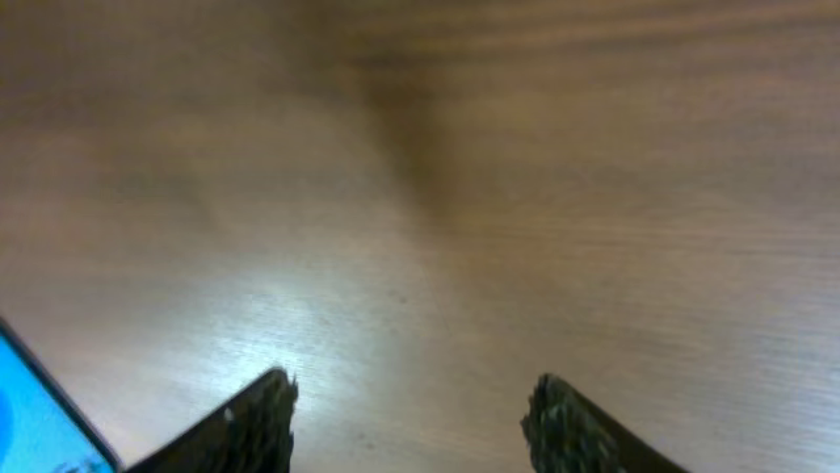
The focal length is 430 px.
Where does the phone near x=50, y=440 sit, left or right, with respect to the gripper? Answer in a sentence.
Aligning the TCP with the phone near x=50, y=440 requires a shift to the left.

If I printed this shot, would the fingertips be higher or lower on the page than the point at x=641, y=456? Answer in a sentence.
The fingertips are higher in the shot.

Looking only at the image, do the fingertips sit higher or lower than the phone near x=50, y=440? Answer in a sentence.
The fingertips are higher in the image.

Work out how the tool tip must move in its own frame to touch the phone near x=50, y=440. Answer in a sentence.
It's 12.2 cm to the left, 4.9 cm down and 2.7 cm forward in the gripper's frame.

